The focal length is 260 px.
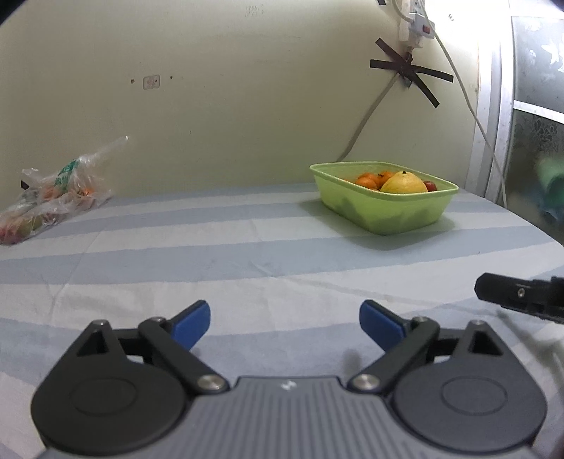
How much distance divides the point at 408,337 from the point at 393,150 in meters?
0.525

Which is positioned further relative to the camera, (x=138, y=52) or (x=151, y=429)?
(x=138, y=52)

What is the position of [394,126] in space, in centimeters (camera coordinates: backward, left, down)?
(-48.8, -22.6, -24.1)

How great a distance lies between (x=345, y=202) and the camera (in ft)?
1.008

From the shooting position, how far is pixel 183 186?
0.464 m

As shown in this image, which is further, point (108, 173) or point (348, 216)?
point (108, 173)

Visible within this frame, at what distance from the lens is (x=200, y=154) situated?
0.445 m

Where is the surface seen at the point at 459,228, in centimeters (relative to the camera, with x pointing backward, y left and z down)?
(-30.6, -23.5, -1.7)

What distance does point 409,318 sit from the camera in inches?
6.80

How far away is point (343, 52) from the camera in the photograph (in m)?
0.396

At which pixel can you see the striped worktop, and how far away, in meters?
(211, 254), 0.250 meters

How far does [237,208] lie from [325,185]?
12.7cm

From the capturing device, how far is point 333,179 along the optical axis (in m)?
0.306

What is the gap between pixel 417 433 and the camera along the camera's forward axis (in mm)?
37

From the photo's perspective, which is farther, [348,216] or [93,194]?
[93,194]

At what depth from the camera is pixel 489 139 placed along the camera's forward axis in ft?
1.616

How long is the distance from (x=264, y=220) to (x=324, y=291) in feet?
0.486

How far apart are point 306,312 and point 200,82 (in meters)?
0.417
